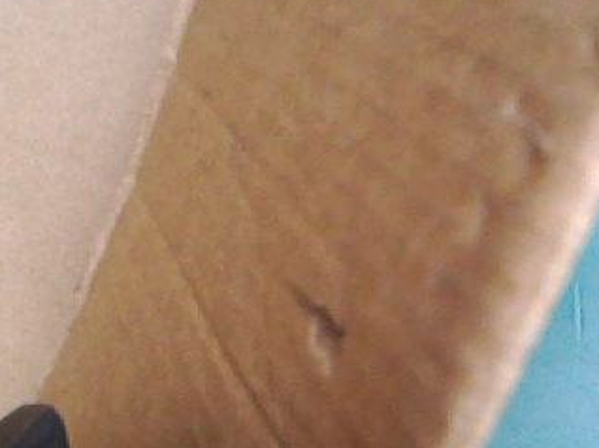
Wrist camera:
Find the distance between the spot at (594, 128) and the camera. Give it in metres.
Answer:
0.067 m.
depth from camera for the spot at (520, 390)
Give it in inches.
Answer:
7.2 in.
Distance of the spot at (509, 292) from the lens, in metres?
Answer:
0.070 m.
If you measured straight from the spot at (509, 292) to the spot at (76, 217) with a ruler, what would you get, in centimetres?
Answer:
13.0 cm.
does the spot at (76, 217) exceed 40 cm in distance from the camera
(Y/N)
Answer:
N.
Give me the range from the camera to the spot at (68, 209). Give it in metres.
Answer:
0.185 m.
